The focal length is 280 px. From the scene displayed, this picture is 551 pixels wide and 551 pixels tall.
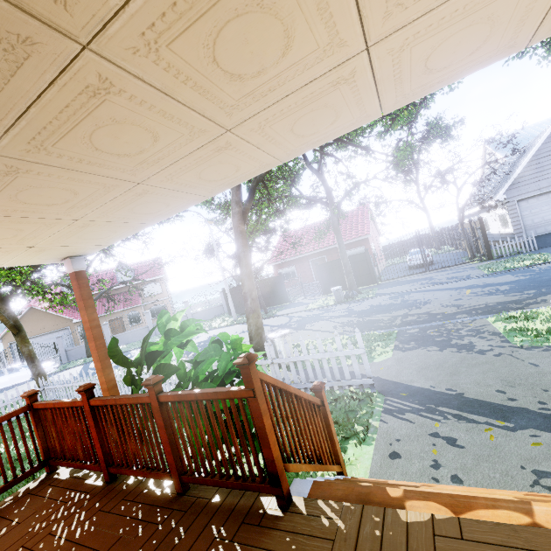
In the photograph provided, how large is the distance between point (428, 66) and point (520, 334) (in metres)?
6.37

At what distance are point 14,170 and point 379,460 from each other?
14.5 feet

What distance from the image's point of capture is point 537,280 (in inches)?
396

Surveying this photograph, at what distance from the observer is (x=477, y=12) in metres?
1.55

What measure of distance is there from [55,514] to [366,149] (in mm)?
13261

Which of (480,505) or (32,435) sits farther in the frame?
(32,435)

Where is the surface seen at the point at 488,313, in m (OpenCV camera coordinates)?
(6.20, 1.11, 8.12)

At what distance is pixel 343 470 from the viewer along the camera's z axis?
10.2ft

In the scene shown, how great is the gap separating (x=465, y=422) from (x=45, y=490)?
5.21 metres

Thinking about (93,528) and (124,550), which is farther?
(93,528)

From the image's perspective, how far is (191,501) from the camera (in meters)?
2.43

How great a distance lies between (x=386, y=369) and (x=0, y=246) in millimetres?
6547

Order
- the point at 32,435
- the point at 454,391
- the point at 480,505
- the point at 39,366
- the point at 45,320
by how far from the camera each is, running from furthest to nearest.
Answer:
1. the point at 45,320
2. the point at 39,366
3. the point at 454,391
4. the point at 32,435
5. the point at 480,505

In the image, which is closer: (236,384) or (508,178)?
(236,384)

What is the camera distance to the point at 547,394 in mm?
3813

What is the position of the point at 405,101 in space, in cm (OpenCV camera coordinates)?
(108, -144, 232)

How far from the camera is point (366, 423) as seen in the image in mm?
4089

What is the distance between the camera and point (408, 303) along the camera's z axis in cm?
1187

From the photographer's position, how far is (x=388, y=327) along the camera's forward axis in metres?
9.42

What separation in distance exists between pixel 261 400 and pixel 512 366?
196 inches

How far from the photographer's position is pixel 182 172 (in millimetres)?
2508

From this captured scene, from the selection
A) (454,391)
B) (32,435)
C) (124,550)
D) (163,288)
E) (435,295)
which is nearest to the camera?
(124,550)

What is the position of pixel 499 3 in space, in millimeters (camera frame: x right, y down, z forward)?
(1220, -1479, 1522)
